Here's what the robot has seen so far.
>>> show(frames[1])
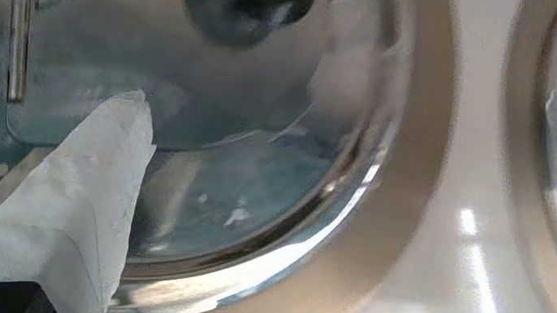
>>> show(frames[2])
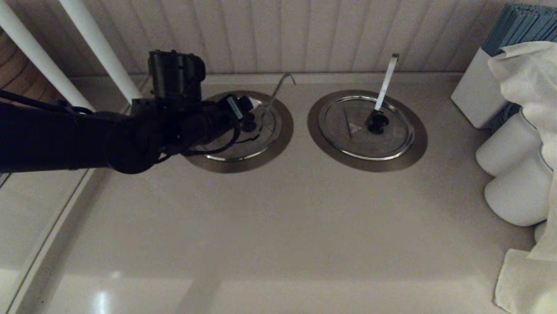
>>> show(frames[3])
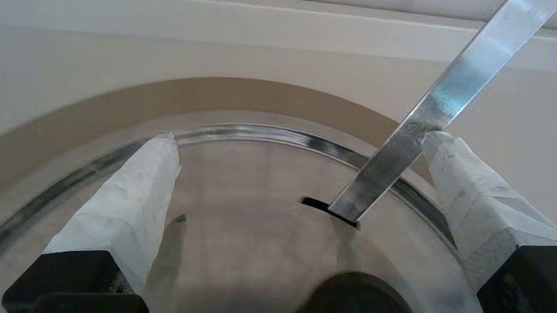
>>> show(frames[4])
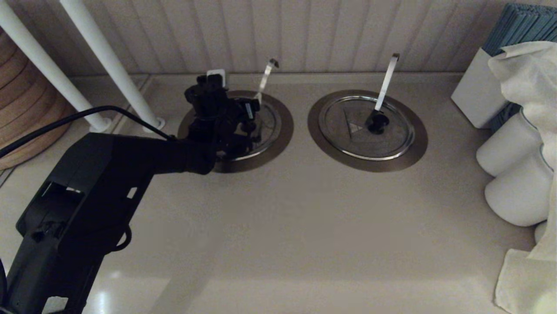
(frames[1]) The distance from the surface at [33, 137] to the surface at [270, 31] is eleven centimetres.
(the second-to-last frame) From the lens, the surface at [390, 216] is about thirteen centimetres away.
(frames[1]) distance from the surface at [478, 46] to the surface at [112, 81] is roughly twenty-two centimetres
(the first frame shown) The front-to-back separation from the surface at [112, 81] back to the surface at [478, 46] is eleven centimetres.
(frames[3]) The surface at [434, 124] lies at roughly ten centimetres from the camera.
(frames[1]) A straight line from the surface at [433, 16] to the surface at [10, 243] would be twenty-six centimetres long.
